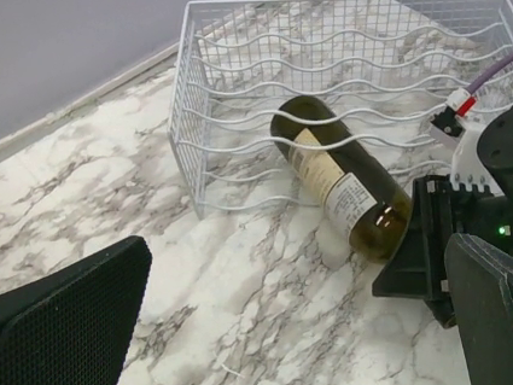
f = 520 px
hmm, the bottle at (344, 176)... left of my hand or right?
right

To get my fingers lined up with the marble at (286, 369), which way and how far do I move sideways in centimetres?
left: 2.5 centimetres

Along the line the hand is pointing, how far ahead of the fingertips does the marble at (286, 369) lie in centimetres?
9.8 centimetres

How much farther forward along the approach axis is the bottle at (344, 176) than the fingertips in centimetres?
24.3 centimetres

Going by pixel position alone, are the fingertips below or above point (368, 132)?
below

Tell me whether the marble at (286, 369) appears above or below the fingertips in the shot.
below

